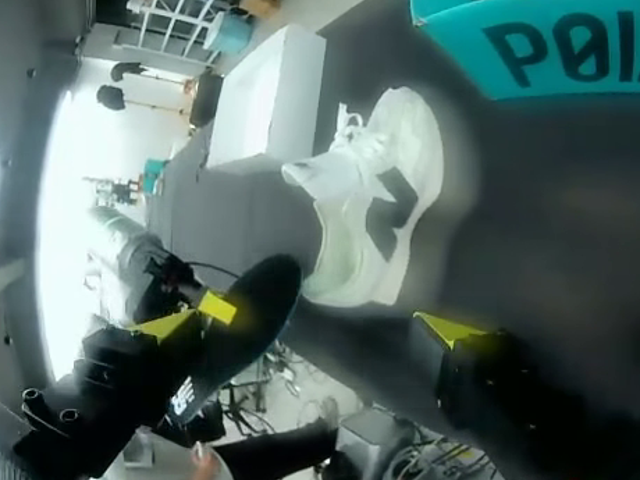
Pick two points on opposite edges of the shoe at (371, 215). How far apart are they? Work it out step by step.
Physical span ≈ 24.6 cm
Edges: (355, 115), (386, 303)
Span in the image = sqrt((386 - 355)^2 + (303 - 115)^2) = 191 px
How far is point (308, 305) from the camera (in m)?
0.521
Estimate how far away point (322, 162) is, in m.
0.305
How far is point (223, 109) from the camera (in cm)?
76.6
